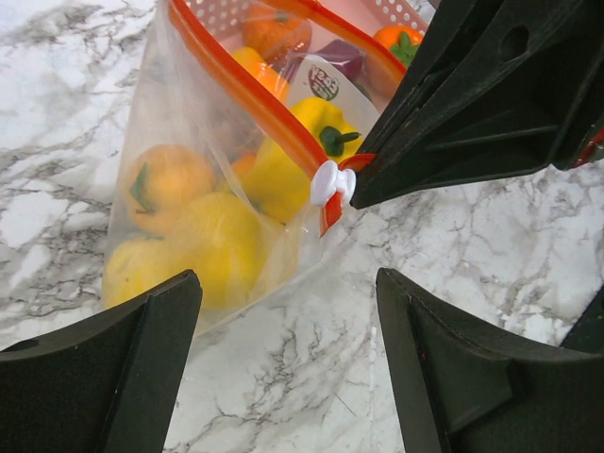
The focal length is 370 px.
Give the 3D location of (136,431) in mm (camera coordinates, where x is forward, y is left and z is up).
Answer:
(92, 42, -50)

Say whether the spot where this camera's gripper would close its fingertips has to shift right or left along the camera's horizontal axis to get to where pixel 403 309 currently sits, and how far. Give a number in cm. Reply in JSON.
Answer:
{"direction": "right", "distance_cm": 3.8}

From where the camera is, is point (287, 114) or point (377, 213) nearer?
point (287, 114)

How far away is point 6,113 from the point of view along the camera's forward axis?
34.3cm

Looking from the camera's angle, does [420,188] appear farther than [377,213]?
No

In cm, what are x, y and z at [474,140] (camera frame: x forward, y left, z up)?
(13.7, -6.3, 3.4)

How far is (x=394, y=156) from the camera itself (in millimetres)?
138

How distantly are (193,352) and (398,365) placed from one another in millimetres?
258

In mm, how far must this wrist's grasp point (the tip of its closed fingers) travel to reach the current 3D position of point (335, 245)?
258

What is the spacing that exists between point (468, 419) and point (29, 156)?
0.407 meters

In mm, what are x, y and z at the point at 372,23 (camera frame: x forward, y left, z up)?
(504, -92, 286)

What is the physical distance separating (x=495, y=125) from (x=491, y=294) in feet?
1.195

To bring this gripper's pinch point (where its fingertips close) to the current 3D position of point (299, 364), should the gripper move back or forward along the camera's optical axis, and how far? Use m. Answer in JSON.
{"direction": "forward", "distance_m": 0.209}

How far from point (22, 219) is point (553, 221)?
62.4cm

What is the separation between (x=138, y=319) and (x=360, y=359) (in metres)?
0.318

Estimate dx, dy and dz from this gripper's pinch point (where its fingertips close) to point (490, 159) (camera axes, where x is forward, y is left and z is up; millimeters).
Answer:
(3, -84, 48)

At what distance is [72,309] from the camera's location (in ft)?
1.034

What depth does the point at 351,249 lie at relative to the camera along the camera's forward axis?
40.8cm

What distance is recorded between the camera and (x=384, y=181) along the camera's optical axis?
149 millimetres

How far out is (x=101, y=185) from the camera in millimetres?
350

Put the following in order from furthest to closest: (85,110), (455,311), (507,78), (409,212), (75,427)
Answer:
(409,212)
(85,110)
(507,78)
(455,311)
(75,427)

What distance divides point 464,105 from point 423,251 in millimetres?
332

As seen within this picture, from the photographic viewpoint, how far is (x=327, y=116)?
0.740 ft

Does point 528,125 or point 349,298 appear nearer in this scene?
point 528,125

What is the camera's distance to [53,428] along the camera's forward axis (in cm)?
6.4

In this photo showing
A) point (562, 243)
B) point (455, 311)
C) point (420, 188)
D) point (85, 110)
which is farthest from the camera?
point (562, 243)

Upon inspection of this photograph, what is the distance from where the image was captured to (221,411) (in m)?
0.327
